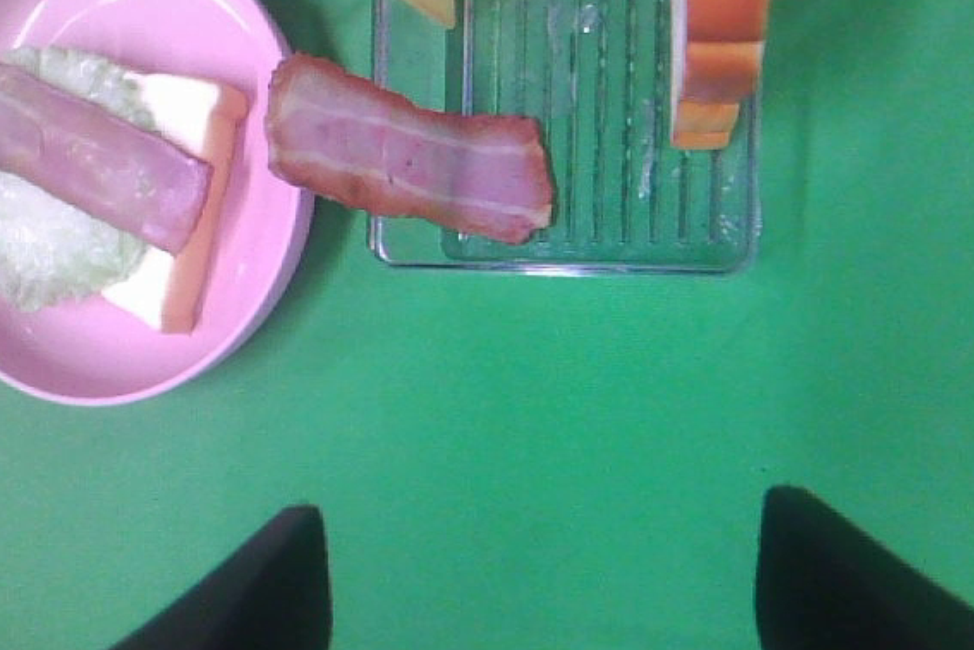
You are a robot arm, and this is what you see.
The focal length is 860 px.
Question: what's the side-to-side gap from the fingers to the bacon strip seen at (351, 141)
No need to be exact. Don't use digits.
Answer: Six centimetres left

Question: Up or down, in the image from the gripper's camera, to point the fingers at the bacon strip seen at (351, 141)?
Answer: Up

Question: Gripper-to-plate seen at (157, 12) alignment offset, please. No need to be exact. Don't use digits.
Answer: Sixteen centimetres left; seven centimetres up

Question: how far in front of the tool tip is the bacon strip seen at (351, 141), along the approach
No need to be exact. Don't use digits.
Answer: Nineteen centimetres

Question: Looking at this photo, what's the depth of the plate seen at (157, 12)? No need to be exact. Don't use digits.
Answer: Thirty-eight centimetres

